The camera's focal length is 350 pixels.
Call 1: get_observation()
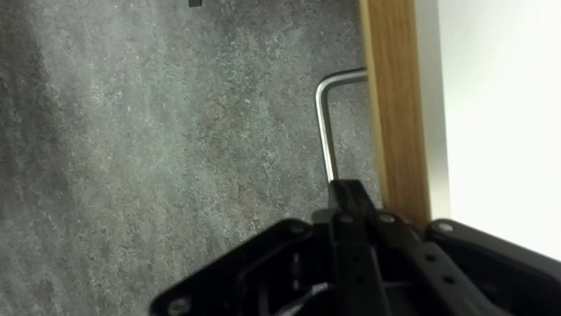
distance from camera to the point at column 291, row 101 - 1.016 m
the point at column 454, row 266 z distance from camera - 0.094 m
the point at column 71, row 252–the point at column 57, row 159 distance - 0.372 m
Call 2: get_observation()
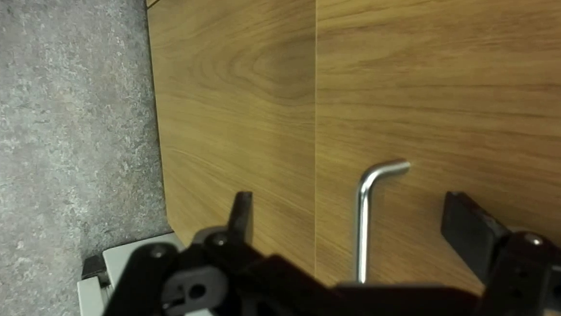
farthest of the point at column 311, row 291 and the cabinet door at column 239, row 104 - the cabinet door at column 239, row 104
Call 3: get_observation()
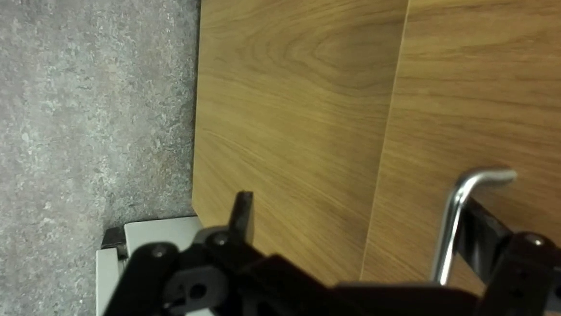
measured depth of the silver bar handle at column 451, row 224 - 0.152 m
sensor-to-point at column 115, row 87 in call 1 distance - 1.128 m
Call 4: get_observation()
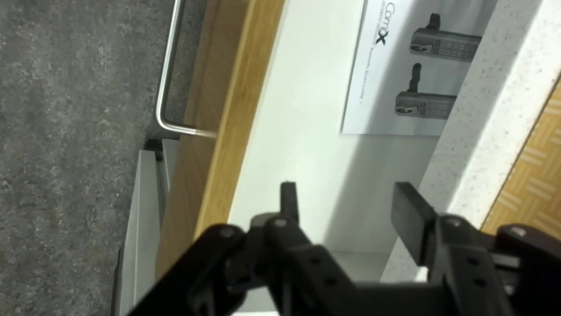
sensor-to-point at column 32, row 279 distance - 1.067 m
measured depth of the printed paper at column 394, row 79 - 0.357 m
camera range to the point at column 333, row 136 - 0.363 m
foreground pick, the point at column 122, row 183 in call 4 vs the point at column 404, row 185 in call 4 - the point at column 404, row 185 in call 4
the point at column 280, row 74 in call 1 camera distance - 1.000 m
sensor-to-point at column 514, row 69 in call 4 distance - 0.204 m
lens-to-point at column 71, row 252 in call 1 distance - 1.366 m
